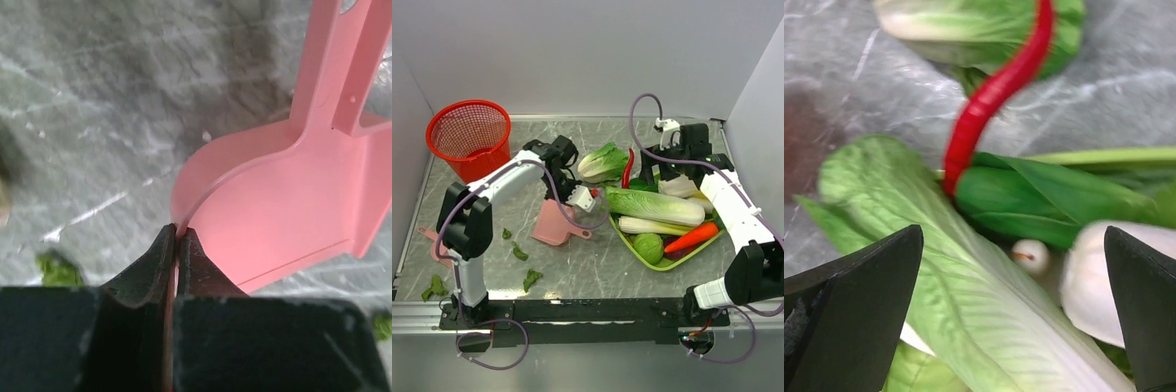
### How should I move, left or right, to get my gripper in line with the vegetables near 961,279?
left

